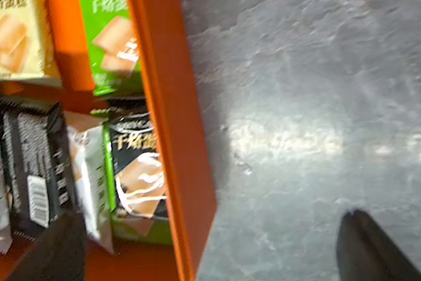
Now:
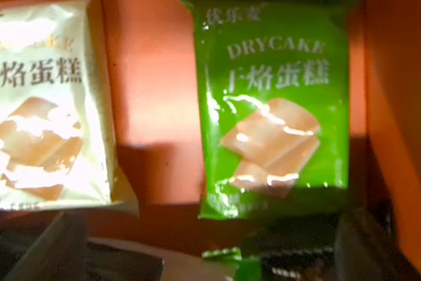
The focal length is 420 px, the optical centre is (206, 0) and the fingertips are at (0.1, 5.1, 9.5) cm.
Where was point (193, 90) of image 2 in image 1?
[80, 15]
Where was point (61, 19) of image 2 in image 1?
out of view
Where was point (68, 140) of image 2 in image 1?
[22, 38]
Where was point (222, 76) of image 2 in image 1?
[89, 4]
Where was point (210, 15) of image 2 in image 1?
out of view
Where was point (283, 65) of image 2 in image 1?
out of view
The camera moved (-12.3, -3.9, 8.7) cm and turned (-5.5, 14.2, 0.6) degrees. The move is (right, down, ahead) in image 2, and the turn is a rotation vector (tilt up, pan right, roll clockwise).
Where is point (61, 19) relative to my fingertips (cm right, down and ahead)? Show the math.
Match in image 1: out of view, so can't triangulate
Estimated depth: about 11.4 cm
Right of the camera = (x - centre x) * depth / focal length = (61 - 206) * 11.4 / 420 = -3.9 cm
Down from the camera = (y - centre y) * depth / focal length = (19 - 0) * 11.4 / 420 = 0.5 cm
Offset = (right, down, depth) - fingertips = (-3.9, 0.5, 11.4) - (0.1, 5.1, 9.5) = (-4.0, -4.6, 1.9) cm
Would the fingertips close on that exact spot? no
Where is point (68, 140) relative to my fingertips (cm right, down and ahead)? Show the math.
Match in image 1: (22, 38)
Lens distortion: small
Without the rotation = (22, 38) rotated by (5.5, -14.2, -0.6) degrees = (-119, 3)
Parallax in x = -119 - 68 = -187 px
Pixels from centre = -119 - 206 = -325 px
Depth = (focal length * move right - pixels from centre * move ahead) / parallax = (420 * (-12.3) - (-325) * 8.7) / (-187) = (-5166 - (-2827.5)) / (-187) = -2338.5 / (-187) = 12.5 cm
Right of the camera: about -4.1 cm
Down from the camera: about 3.9 cm
Offset = (right, down, depth) - fingertips = (-4.1, 3.9, 12.5) - (0.1, 5.1, 9.5) = (-4.2, -1.2, 3.0) cm
Would the fingertips close on that exact spot? no
